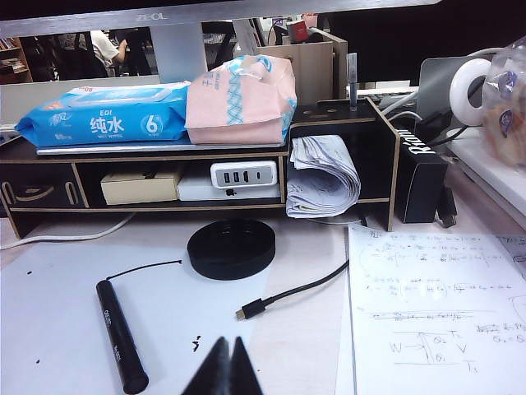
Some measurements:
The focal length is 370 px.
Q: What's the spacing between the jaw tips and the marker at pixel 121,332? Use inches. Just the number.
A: 10.1
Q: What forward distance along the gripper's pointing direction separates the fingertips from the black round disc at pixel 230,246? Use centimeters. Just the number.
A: 26.8
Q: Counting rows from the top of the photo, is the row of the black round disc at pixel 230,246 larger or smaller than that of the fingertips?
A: smaller
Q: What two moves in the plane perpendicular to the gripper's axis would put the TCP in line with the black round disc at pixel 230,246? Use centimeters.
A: 3.9 to the left and 18.8 down
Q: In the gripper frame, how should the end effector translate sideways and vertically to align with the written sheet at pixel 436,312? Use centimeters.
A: 15.2 to the right and 17.5 down
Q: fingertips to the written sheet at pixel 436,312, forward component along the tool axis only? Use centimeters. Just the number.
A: 16.7
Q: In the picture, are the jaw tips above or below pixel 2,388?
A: above
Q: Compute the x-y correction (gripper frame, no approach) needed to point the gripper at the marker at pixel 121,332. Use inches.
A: 4.6 to the left and 7.1 down
